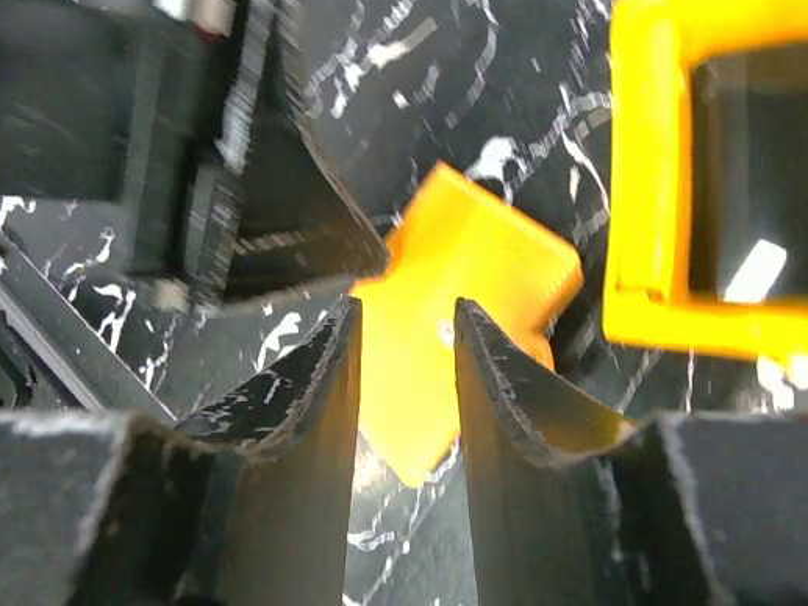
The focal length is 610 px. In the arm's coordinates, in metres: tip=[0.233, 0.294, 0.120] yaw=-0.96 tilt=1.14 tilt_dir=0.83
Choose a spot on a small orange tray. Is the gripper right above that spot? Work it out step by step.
Small orange tray: pixel (646, 171)
Where the gripper would land: (532, 337)
Offset right in the picture ~ 0.052 m
Offset up in the picture ~ 0.049 m
Picture right, in the arm's axes = (cos(yaw), sin(yaw)) = (cos(-0.96), sin(-0.96)) = (0.574, -0.819)
Picture up, in the arm's axes = (-sin(yaw), cos(yaw)) = (0.819, 0.574)
Move = offset right * picture right + offset up * picture up = 0.052 * (0.574, -0.819) + 0.049 * (0.819, 0.574) = (0.070, -0.014) m
Target = tip + move = (0.233, 0.294) + (0.070, -0.014) = (0.303, 0.280) m
Length of the move = sqrt(0.070**2 + (-0.014)**2) = 0.071 m
Lined up (within 0.02 m)? 0.071 >= 0.02, so no
